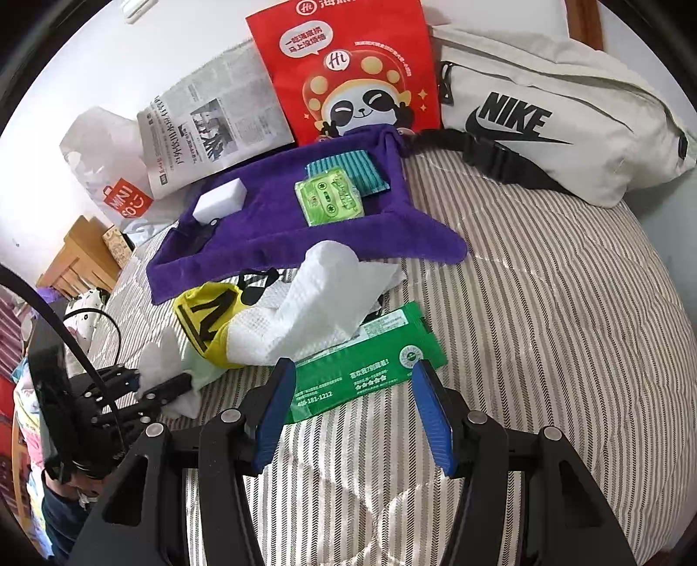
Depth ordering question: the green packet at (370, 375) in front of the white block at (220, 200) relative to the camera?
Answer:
yes
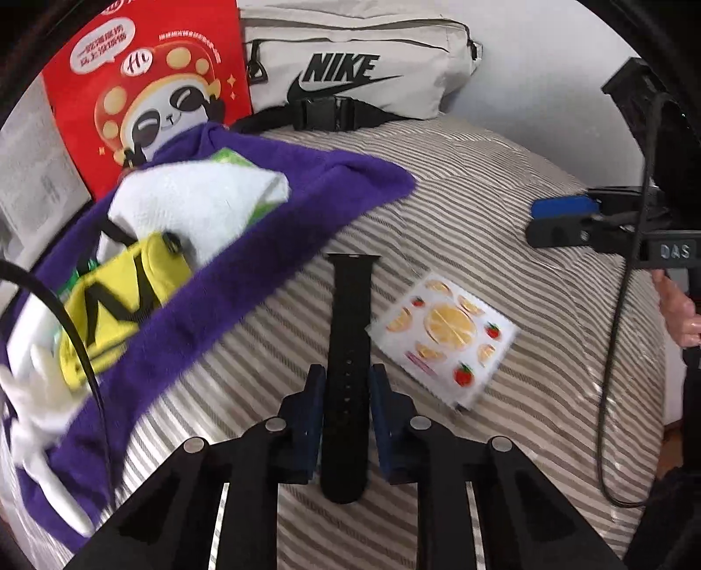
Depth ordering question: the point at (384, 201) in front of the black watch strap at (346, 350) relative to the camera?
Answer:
no
